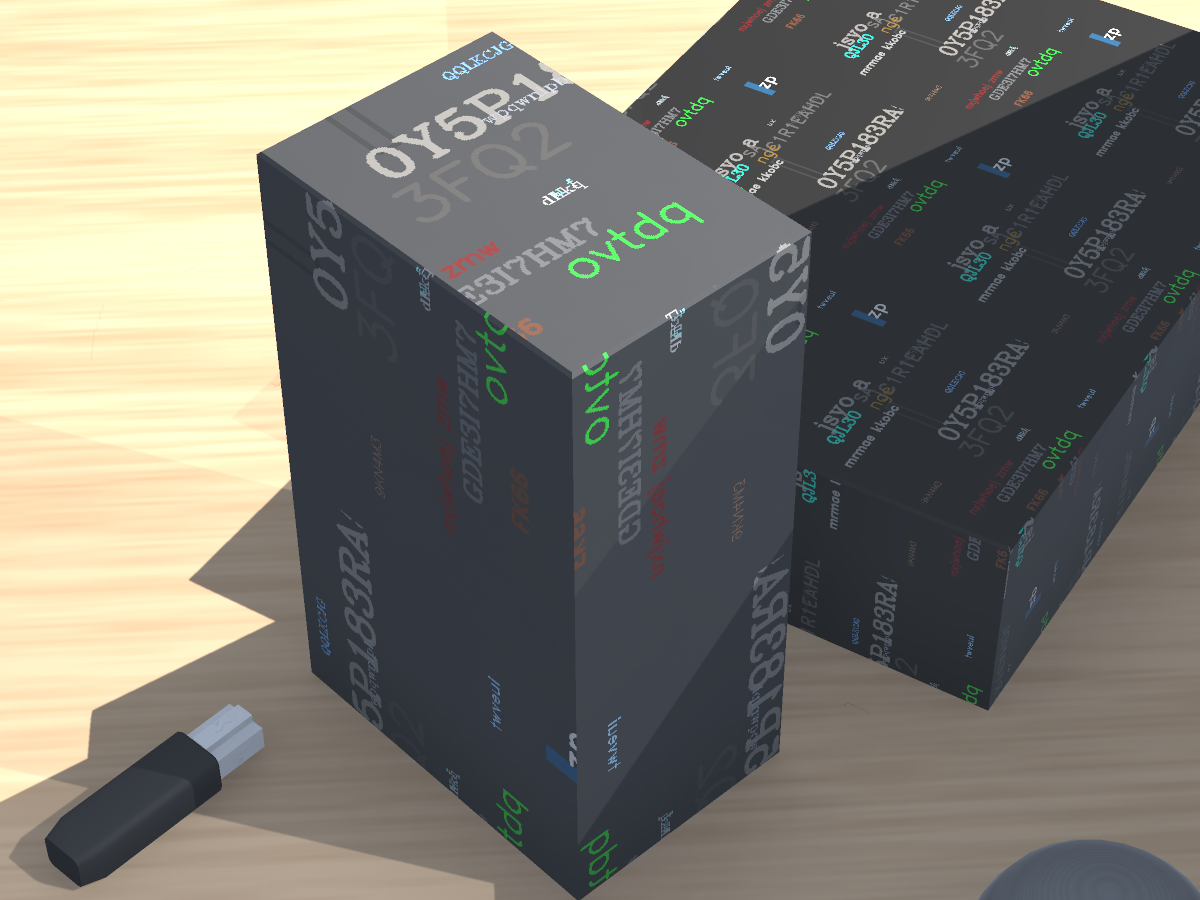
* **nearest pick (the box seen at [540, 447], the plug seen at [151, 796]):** The box
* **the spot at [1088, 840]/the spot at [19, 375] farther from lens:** The spot at [19, 375]
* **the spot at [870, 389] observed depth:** 0.683 m
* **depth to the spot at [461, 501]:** 0.586 m
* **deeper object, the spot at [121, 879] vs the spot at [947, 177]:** The spot at [947, 177]
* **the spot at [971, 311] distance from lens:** 0.704 m
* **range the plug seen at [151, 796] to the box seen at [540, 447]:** 0.155 m
